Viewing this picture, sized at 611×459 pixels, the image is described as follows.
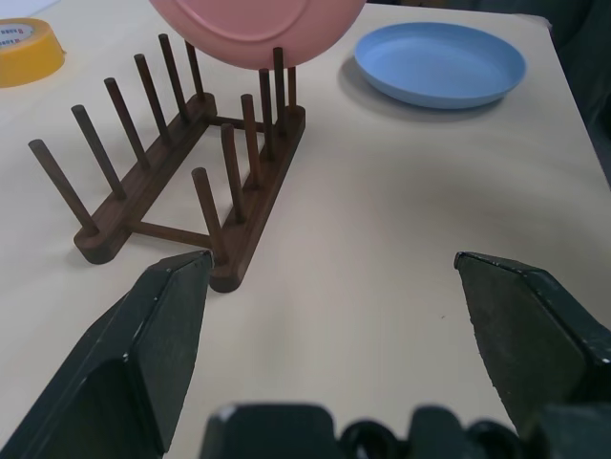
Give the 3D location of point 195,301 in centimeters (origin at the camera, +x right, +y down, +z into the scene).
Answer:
(-2.5, 1.6, 8.8)

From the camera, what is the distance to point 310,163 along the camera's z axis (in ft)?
1.069

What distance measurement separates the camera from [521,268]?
0.257 feet

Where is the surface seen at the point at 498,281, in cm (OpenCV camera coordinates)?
(4.4, 1.1, 8.3)

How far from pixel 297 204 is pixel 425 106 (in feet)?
0.560

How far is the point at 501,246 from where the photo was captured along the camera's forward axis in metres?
0.265

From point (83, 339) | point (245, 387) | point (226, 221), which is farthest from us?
point (226, 221)

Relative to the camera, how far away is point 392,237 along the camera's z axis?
270 millimetres

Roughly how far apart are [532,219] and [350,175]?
5.60 inches

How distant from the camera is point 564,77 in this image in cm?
41.2

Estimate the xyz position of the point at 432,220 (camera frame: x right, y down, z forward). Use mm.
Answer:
(98, -9, 281)

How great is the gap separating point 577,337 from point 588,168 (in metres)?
0.331

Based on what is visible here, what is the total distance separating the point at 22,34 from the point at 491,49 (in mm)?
528

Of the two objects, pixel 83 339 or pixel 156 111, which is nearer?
pixel 83 339

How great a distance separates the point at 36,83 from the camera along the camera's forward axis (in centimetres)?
41.8

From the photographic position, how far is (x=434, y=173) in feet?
1.031

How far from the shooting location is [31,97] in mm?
402

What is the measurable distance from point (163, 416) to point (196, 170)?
0.145 m

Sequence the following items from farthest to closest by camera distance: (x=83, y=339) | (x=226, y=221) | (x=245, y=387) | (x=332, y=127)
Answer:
1. (x=332, y=127)
2. (x=226, y=221)
3. (x=245, y=387)
4. (x=83, y=339)

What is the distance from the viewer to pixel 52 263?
258 millimetres

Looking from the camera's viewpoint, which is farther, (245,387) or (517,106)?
(517,106)

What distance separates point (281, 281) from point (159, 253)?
0.088 m

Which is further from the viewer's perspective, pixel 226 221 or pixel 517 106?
pixel 517 106
